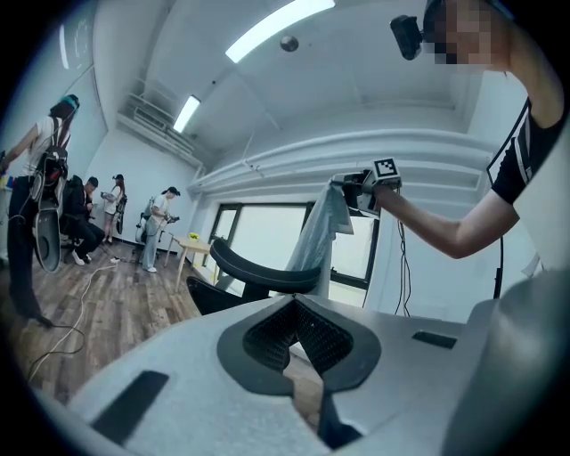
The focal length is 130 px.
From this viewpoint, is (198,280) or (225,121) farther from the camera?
(225,121)

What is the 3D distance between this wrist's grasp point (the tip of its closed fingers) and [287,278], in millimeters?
211

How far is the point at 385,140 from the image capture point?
2.546 feet

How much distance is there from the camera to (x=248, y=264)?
12.23 inches

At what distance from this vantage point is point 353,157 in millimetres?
1079

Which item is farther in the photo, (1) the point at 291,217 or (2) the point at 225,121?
(2) the point at 225,121

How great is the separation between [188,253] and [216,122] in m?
3.366

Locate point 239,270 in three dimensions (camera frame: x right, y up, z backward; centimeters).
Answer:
(-10.5, -8.8, -26.4)

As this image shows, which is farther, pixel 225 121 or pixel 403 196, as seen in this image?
pixel 225 121

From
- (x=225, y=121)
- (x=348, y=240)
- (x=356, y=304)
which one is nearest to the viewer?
(x=356, y=304)

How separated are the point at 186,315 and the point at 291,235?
169.1 cm

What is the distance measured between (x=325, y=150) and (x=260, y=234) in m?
1.637

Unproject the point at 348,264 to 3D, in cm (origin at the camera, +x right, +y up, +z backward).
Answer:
(65.9, -41.1, -141.0)

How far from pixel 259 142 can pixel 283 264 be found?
238.3 cm

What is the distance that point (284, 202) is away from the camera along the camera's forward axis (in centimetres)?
213.5

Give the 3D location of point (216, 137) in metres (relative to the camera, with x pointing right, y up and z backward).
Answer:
(-1.836, 2.293, -2.775)

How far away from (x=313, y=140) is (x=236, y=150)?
2590mm

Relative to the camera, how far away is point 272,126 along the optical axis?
226.9 centimetres

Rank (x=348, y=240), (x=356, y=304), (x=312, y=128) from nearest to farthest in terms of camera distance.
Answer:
(x=356, y=304) < (x=348, y=240) < (x=312, y=128)

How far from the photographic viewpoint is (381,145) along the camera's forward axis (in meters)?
0.905

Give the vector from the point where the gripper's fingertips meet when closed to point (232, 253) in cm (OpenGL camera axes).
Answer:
(-15.4, -1.0, -21.3)

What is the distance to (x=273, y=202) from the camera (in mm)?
2271

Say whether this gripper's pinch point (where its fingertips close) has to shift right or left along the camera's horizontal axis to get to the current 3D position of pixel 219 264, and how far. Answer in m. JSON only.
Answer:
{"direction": "left", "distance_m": 0.160}

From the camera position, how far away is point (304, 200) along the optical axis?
1864 millimetres

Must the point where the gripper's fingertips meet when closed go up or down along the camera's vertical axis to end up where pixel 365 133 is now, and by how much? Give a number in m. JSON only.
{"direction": "up", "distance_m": 0.780}

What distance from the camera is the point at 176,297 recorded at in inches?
55.35

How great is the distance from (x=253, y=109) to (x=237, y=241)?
2.565m
